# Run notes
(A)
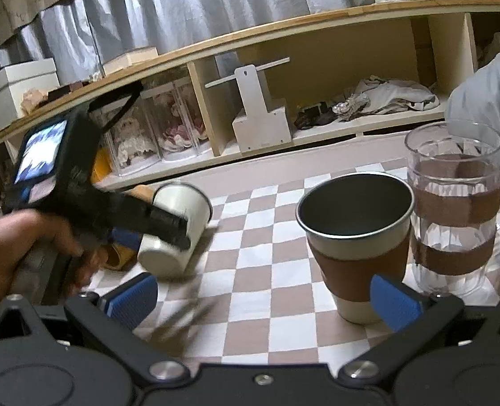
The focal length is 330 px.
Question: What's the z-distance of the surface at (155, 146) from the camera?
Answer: About 95.2 centimeters

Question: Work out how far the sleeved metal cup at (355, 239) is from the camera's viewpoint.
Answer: About 18.9 centimeters

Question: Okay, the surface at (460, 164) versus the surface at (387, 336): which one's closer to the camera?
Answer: The surface at (460, 164)

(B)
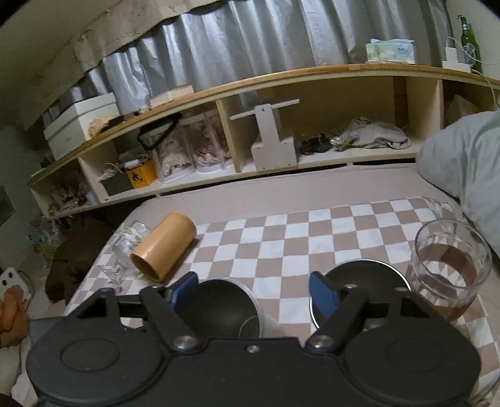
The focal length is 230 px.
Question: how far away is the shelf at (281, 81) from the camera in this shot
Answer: About 55.9 centimeters

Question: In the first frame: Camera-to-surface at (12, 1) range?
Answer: About 89.8 centimeters

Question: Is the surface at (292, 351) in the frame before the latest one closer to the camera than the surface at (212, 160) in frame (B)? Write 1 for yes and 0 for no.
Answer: 1

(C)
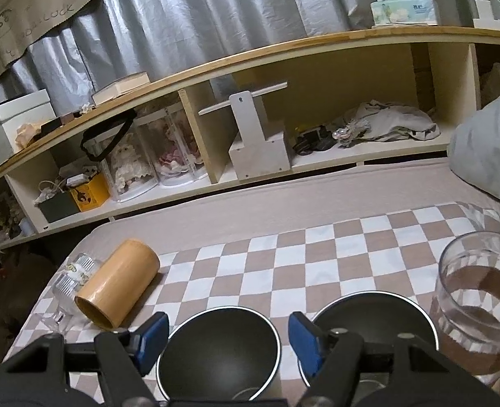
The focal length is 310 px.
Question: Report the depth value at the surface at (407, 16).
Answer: About 58.9 centimeters

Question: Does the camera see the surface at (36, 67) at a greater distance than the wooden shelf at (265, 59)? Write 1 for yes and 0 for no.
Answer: 1

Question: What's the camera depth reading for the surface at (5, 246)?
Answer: About 95.8 centimeters

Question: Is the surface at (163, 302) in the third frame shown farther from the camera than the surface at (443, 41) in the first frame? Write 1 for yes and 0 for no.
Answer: 0

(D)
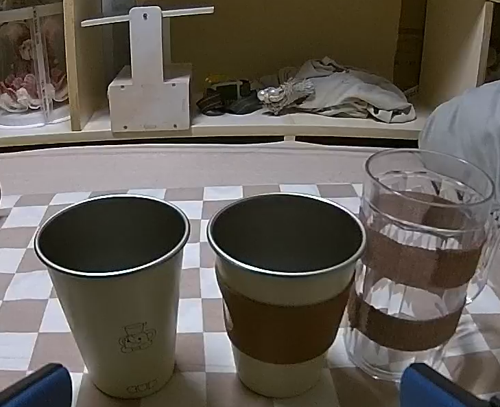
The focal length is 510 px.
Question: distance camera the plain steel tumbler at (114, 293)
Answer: About 24.0 centimeters

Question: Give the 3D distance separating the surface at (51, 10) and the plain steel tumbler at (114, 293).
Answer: About 71.7 centimeters

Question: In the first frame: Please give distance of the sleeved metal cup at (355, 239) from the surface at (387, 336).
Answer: About 10.1 centimeters

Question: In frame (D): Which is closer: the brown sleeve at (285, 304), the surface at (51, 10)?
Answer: The brown sleeve at (285, 304)

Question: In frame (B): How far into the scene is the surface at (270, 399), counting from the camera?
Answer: About 3.7 centimeters

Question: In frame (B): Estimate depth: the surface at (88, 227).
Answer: About 88.4 centimeters

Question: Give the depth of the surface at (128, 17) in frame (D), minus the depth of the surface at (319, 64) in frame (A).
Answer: -17.3 centimeters

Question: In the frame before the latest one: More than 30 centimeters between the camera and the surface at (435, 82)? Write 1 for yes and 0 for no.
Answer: 1

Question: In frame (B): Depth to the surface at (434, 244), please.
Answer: About 17.4 centimeters

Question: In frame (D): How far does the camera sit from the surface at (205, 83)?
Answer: About 102.3 centimeters

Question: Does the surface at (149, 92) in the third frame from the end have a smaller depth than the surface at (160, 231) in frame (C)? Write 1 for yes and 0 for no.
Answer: 0

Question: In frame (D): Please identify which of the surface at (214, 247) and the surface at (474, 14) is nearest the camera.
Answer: The surface at (214, 247)

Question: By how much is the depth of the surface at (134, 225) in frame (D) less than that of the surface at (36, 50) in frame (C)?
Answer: 55.5 centimeters

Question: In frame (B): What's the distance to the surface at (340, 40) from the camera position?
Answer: About 67.5 centimeters

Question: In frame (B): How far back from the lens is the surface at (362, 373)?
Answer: About 4.0 centimeters

